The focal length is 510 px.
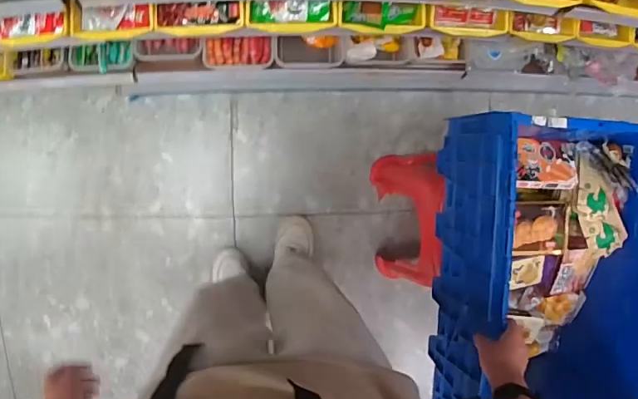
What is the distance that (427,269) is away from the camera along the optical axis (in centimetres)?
126.1

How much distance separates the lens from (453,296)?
0.903 m

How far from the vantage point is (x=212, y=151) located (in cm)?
147.1

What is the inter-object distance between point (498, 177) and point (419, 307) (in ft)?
3.110

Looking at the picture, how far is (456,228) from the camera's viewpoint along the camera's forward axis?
0.904m

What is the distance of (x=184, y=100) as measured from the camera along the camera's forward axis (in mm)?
1432

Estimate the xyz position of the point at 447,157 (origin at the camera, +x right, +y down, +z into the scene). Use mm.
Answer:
(239, -76, 936)

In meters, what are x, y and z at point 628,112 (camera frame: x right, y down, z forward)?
(1.187, -0.313, 1.691)

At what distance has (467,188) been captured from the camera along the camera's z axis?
874 millimetres

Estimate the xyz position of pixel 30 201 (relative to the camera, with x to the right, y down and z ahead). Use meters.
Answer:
(-0.876, 0.020, 1.383)

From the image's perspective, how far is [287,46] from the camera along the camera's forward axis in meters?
1.288

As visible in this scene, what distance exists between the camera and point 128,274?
1460 millimetres

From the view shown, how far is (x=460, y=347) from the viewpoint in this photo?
87.3cm
